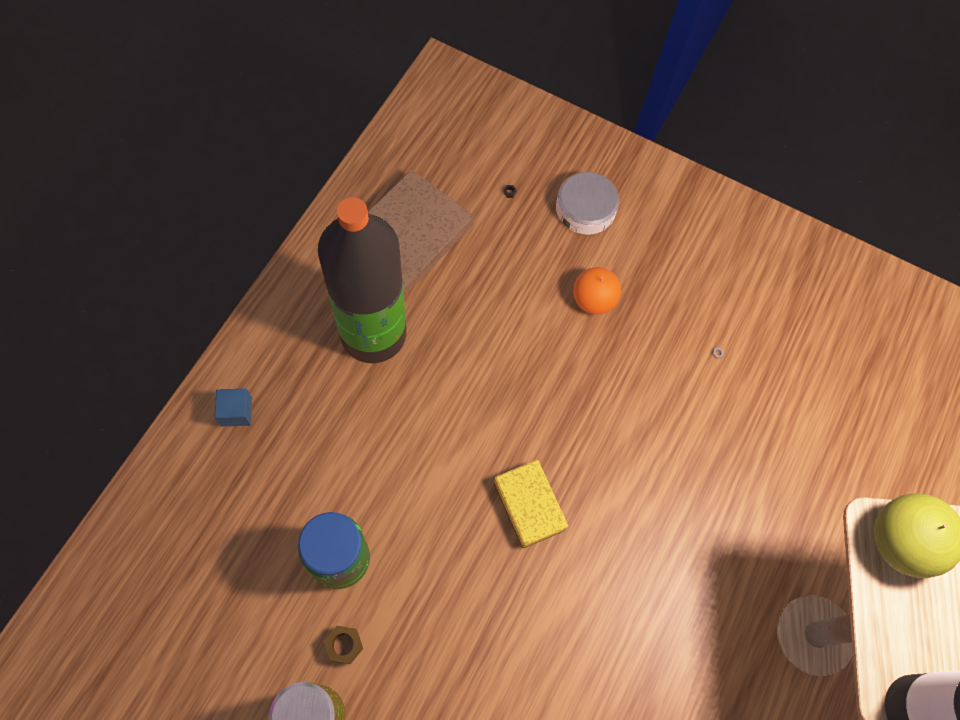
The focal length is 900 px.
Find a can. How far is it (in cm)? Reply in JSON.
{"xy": [587, 203], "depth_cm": 123.0}
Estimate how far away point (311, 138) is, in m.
2.406
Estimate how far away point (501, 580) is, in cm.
107.5
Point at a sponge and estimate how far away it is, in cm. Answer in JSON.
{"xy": [530, 504], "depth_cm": 108.2}
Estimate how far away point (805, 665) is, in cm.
104.7
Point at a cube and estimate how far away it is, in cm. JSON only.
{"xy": [233, 407], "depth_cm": 110.0}
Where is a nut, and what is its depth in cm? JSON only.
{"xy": [331, 642], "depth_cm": 102.2}
